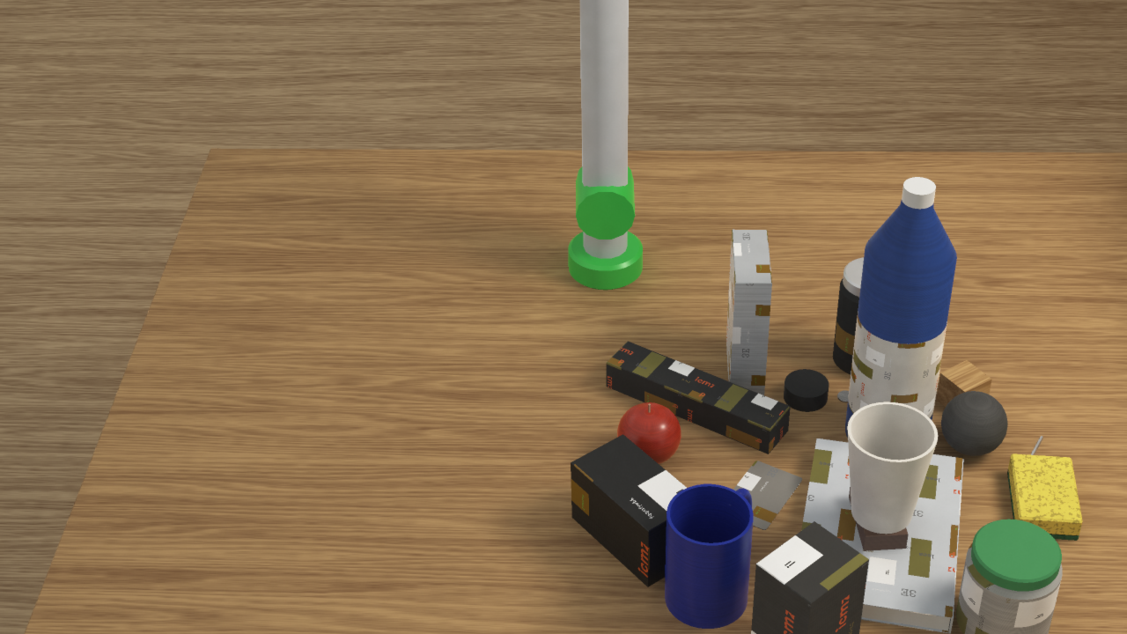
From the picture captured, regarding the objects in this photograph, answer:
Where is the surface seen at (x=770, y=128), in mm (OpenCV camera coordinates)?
(451, -411, 3631)

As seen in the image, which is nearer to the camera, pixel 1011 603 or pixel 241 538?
pixel 1011 603

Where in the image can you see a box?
(748, 309)

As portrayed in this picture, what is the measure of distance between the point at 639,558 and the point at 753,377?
0.295 m

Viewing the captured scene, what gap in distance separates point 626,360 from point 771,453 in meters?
0.189

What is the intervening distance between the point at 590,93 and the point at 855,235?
0.418 meters

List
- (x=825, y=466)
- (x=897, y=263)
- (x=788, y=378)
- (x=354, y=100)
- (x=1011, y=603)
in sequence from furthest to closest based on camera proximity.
(x=354, y=100) > (x=788, y=378) > (x=825, y=466) > (x=897, y=263) > (x=1011, y=603)

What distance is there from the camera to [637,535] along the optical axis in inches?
61.89

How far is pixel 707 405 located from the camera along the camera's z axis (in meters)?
1.751

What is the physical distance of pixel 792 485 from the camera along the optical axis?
66.95 inches

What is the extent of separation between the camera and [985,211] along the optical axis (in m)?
2.074

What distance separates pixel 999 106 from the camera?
12.079 ft

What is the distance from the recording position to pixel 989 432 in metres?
1.688

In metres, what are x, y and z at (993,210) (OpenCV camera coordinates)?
(0.534, -0.132, 2.075)

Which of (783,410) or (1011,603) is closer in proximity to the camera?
(1011,603)

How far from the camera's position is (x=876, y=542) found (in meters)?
1.592

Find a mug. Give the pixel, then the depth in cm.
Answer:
(704, 568), 150.5 cm

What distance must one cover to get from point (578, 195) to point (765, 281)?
29.6cm

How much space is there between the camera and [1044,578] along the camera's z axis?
1.464 metres
